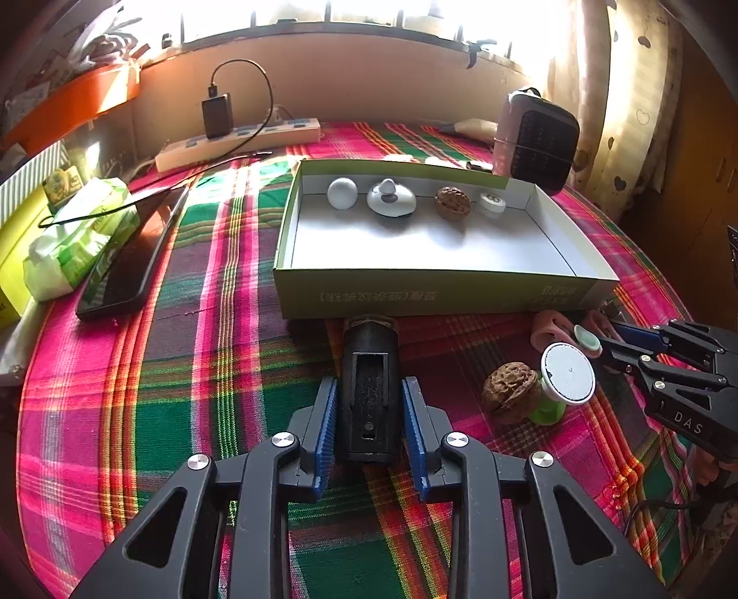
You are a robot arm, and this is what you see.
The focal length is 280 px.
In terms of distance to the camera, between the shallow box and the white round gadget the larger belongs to the white round gadget.
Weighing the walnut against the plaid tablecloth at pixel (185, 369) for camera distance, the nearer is the plaid tablecloth.
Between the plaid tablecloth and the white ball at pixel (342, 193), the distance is 17 centimetres.
